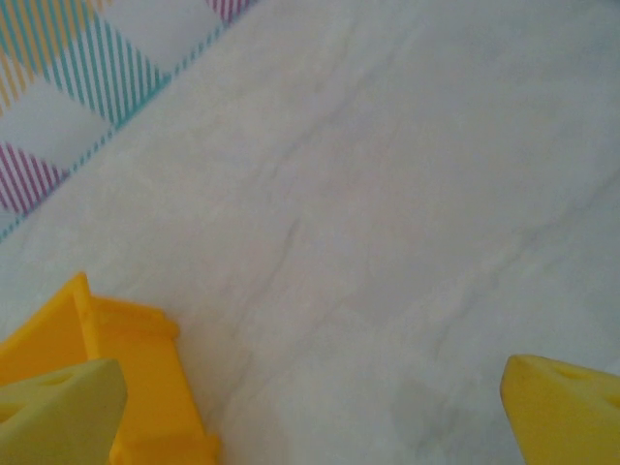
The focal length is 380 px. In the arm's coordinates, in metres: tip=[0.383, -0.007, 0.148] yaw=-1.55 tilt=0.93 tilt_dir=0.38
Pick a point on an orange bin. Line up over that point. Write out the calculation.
Orange bin: pixel (72, 325)
Going straight down, the gripper lands at: (419, 384)
Gap right in the image ≈ -0.223 m
Gap up in the image ≈ 0.040 m
Image right, in the arm's axes = (cos(yaw), sin(yaw)) = (cos(-1.55), sin(-1.55)) = (0.021, -1.000)
Image up, in the arm's axes = (-sin(yaw), cos(yaw)) = (1.000, 0.021)
Move = gap right × image right + gap up × image up = -0.223 × (0.021, -1.000) + 0.040 × (1.000, 0.021) = (0.035, 0.224) m
Target = tip + move = (0.383, -0.007) + (0.035, 0.224) = (0.418, 0.217) m
Distance to move = √(0.035² + 0.224²) = 0.227 m
Lined up before the move (within 0.02 m)? 0.227 ≥ 0.02, so no
